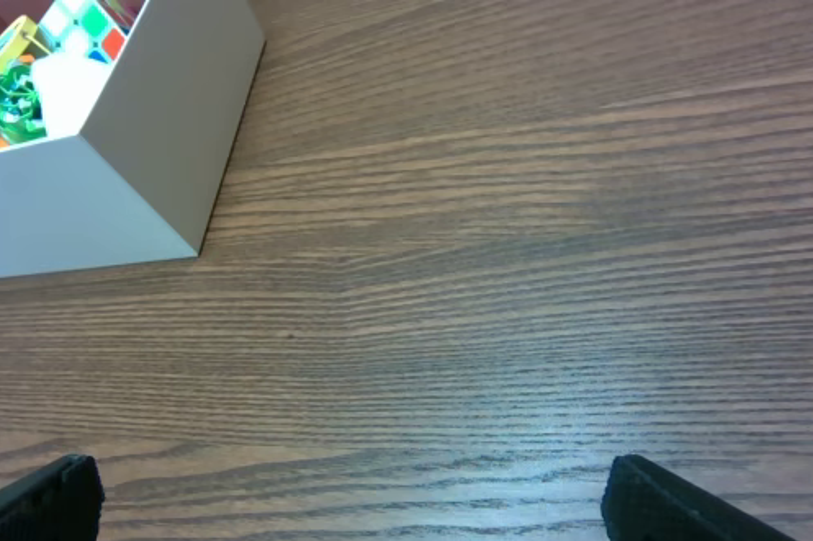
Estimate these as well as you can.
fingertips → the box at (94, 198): 211 mm
